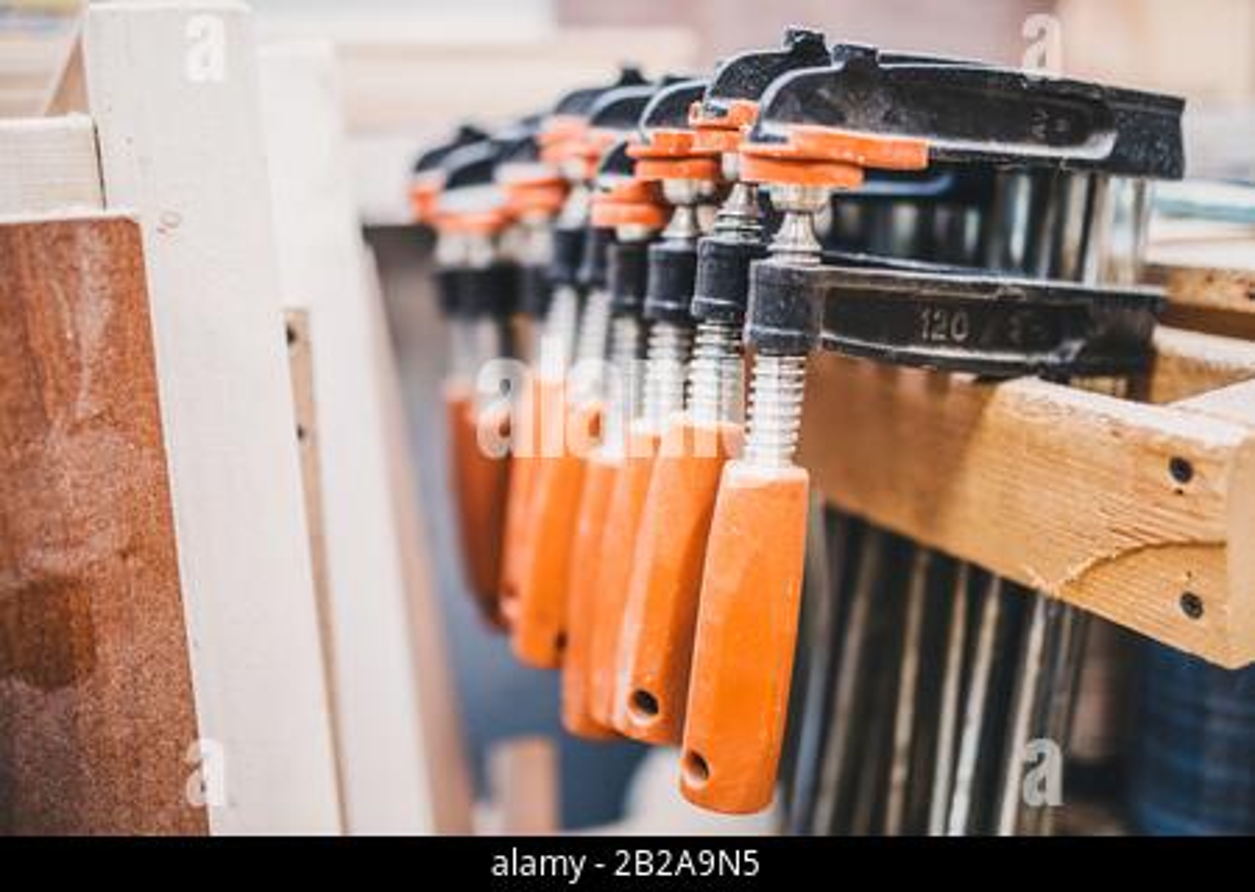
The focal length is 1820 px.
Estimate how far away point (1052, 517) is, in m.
0.63
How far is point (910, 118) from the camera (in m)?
0.59
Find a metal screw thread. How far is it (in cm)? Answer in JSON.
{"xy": [623, 383], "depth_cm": 73.4}
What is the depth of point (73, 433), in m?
0.58
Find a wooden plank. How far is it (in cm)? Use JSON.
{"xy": [344, 444], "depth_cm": 87.9}
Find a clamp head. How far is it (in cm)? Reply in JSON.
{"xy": [969, 121], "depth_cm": 60.5}
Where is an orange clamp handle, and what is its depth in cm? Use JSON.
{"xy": [746, 639], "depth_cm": 58.6}
